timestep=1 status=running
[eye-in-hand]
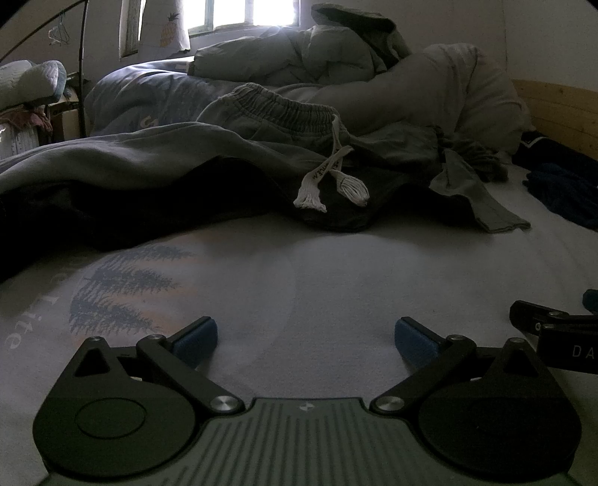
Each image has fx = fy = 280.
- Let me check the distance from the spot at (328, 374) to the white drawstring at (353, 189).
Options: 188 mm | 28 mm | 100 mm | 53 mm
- 188 mm
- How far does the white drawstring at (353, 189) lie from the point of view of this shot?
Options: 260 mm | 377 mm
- 260 mm
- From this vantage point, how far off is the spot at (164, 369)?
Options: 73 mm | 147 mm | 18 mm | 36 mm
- 73 mm
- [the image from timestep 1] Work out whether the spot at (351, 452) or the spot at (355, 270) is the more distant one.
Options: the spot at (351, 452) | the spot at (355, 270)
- the spot at (355, 270)
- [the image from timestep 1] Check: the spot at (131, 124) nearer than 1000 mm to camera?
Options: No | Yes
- Yes
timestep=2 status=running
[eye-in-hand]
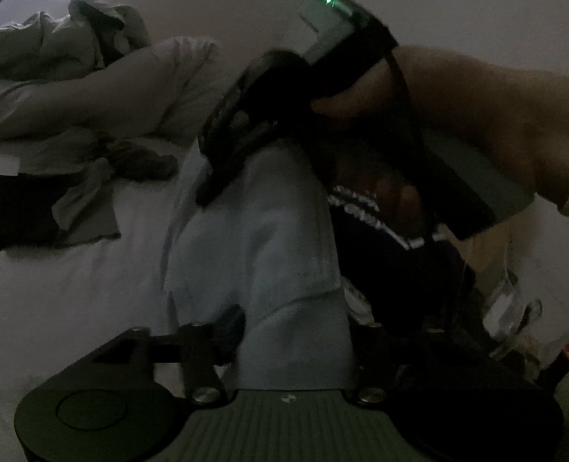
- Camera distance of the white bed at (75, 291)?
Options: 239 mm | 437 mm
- 239 mm
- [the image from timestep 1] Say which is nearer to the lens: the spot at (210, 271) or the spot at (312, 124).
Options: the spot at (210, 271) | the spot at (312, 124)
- the spot at (210, 271)
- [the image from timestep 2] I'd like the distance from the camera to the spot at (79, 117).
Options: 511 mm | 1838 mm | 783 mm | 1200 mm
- 511 mm
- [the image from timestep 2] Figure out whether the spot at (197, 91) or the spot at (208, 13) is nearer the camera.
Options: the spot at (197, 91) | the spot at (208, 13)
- the spot at (197, 91)
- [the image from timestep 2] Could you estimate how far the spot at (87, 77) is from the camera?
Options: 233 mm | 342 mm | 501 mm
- 501 mm
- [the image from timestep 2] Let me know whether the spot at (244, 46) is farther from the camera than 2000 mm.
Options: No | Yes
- No
